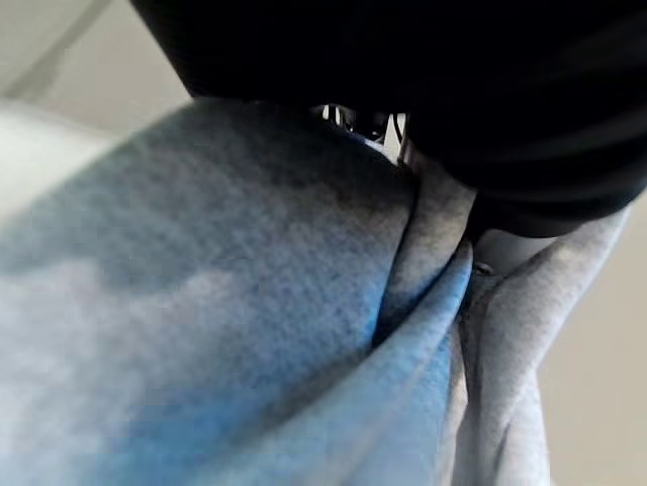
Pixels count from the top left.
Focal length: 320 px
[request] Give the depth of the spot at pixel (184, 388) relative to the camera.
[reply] It's about 7.6 cm away.
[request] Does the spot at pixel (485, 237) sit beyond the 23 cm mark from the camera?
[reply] no
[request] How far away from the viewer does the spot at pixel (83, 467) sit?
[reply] The depth is 6.4 cm.
